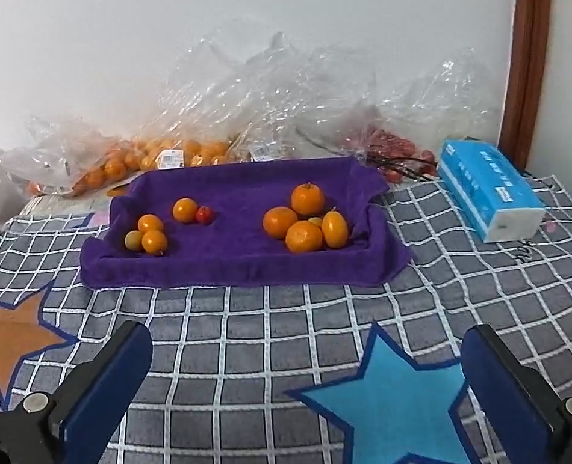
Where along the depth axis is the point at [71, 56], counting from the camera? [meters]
0.564 m
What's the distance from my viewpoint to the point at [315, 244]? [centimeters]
41.0 cm
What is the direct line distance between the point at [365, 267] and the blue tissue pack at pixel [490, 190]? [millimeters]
182 mm
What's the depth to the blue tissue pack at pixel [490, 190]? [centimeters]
39.2 cm
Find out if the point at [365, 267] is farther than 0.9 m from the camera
no
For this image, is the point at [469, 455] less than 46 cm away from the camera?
yes
